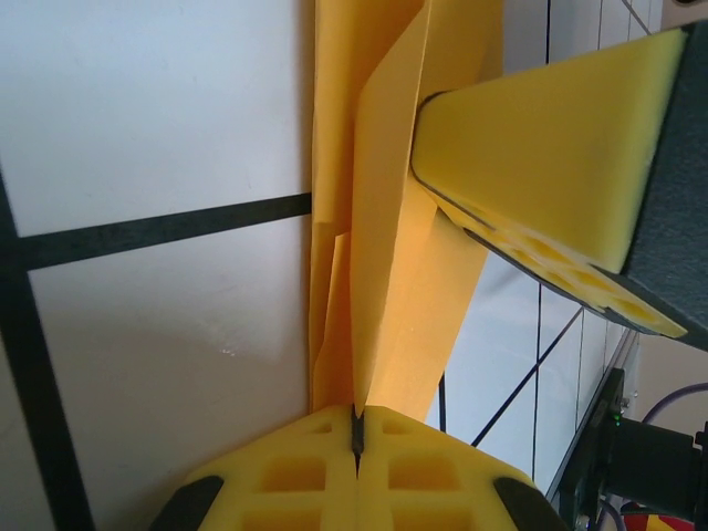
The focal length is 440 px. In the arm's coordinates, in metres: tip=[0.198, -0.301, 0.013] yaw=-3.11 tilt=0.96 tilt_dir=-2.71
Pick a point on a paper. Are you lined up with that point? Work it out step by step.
Paper: at (387, 254)
Spot straight below the gripper: (334, 418)
Offset right in the picture ≈ -0.003 m
Offset up in the picture ≈ 0.038 m
Picture right, in the arm's axes = (cos(yaw), sin(yaw)) = (cos(-3.11), sin(-3.11)) = (-1.000, -0.032)
Picture up, in the arm's axes = (-sin(yaw), cos(yaw)) = (0.032, -1.000)
Move = offset right × picture right + offset up × picture up = -0.003 × (-1.000, -0.032) + 0.038 × (0.032, -1.000) = (0.004, -0.038) m
New position = tip + move = (0.198, -0.301) + (0.004, -0.038) = (0.202, -0.339) m
Length of the move = √(0.004² + (-0.038)²) = 0.038 m
Lined up (within 0.02 m)? 0.038 ≥ 0.02, so no
